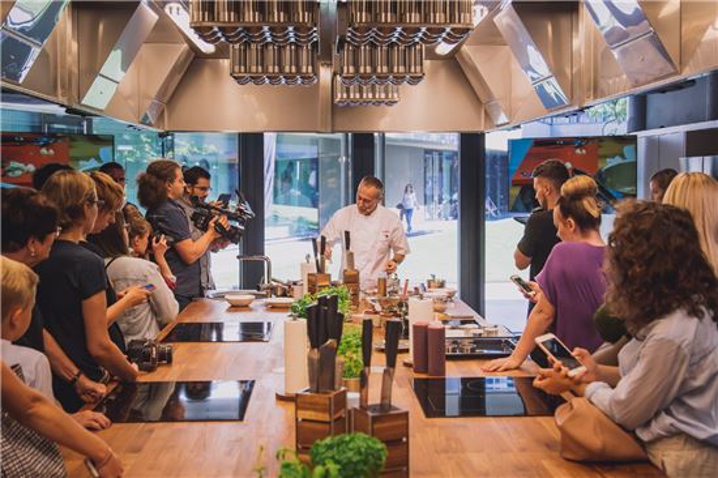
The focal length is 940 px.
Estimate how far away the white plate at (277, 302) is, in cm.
544.5
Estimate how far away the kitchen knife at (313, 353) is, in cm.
226.0
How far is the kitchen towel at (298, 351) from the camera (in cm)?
296.5
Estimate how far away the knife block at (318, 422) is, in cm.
215.6
